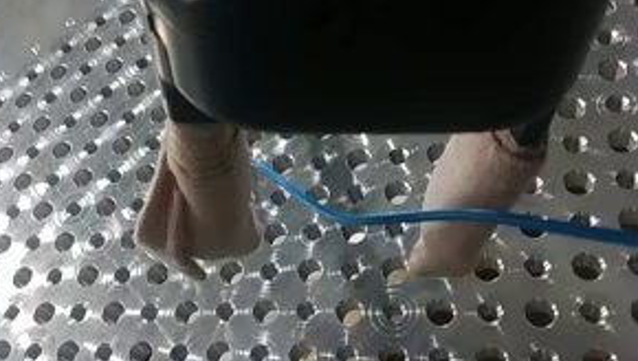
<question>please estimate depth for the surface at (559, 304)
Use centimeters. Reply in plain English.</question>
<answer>Somewhere near 19.3 cm.</answer>
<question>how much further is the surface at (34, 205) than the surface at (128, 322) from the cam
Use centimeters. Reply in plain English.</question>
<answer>That's about 3.8 cm.</answer>
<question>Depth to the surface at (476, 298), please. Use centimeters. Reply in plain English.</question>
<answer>It's 20.1 cm away.</answer>
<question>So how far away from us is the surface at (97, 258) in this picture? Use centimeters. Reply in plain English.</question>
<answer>The surface at (97, 258) sits about 24.6 cm away.</answer>
